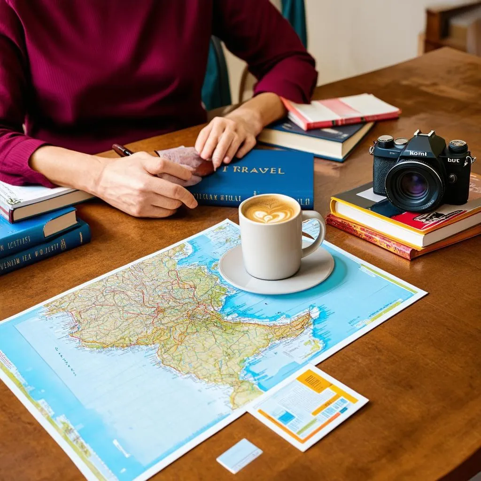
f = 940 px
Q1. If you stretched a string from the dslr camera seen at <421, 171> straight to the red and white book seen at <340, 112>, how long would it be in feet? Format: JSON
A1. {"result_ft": 1.5}

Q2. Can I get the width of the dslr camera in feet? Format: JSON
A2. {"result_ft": 0.4}

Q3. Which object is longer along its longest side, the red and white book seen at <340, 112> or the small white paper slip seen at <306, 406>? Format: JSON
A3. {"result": "red and white book"}

